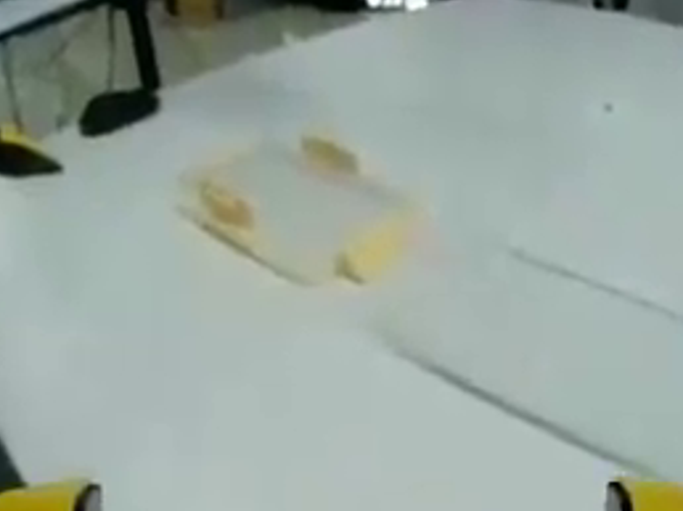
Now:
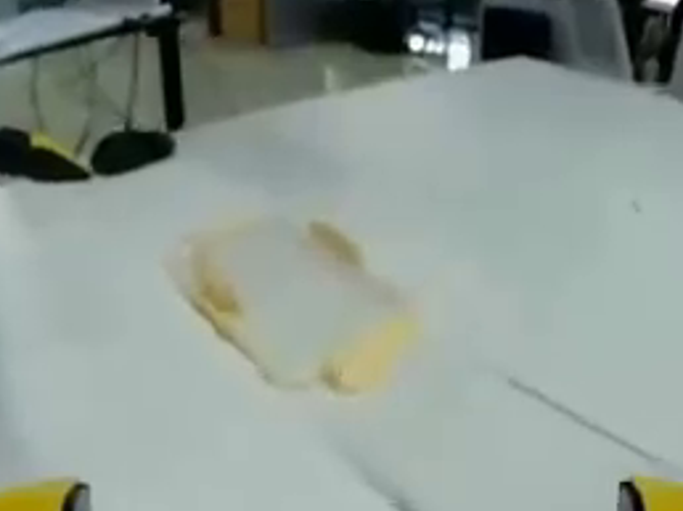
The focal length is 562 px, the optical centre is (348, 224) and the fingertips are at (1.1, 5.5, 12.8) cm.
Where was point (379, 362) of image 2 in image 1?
[390, 254]
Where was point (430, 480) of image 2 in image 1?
[457, 345]
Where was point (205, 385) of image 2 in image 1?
[223, 293]
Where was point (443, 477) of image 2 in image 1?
[468, 342]
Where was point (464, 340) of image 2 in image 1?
[467, 227]
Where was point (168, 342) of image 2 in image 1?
[182, 262]
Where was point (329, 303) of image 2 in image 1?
[334, 209]
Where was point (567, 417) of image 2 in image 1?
[579, 282]
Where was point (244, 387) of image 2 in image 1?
[263, 289]
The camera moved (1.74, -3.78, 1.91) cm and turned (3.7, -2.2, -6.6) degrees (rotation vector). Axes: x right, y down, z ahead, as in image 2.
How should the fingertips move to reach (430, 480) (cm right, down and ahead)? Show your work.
In image 1: (457, 345)
Lens distortion: too large to triangulate
Estimated depth ≈ 24.9 cm
Right of the camera ≈ 4.0 cm
Down from the camera ≈ 12.4 cm
From the fingertips = (right, down, depth) − fingertips = (4.0, 12.4, 24.9) − (1.1, 5.5, 12.8) = (2.9, 6.9, 12.1) cm
Would the fingertips close on that exact spot? no
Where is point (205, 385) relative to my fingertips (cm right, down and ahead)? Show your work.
In image 1: (223, 293)
Lens distortion: too large to triangulate
Estimated depth ≈ 30.4 cm
Right of the camera ≈ -8.1 cm
Down from the camera ≈ 9.2 cm
From the fingertips = (right, down, depth) − fingertips = (-8.1, 9.2, 30.4) − (1.1, 5.5, 12.8) = (-9.2, 3.7, 17.6) cm
Would the fingertips close on that exact spot? no
